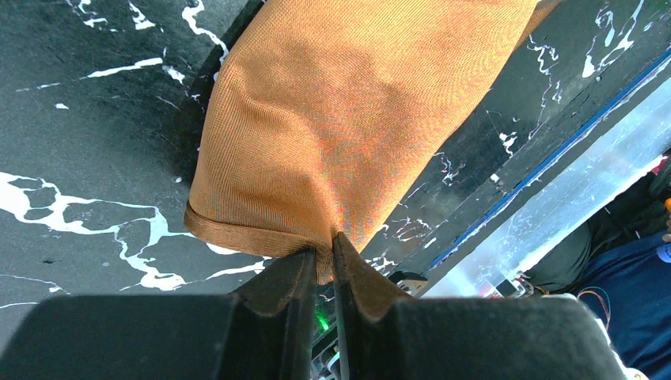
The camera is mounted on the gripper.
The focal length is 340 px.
Need to know if point (248, 31) is further from the camera than the cloth located at (317, 142).
Answer: No.
Is point (111, 108) further away from the camera than point (449, 146)?
Answer: No.
What's the depth to point (354, 123)?
Answer: The depth is 12.1 centimetres.
Please tell me the depth of point (349, 143) as seen from the camera.
Answer: Point (349, 143) sits about 12.5 centimetres away.
Q: distance between the cloth located at (317, 142) and point (354, 123)?
Answer: Around 1.5 centimetres.
Quick one: point (617, 172) nearer the lens than point (422, 142)?
Answer: No.
I'd like to know the distance between point (111, 108) and point (449, 146).
Answer: approx 16.3 centimetres
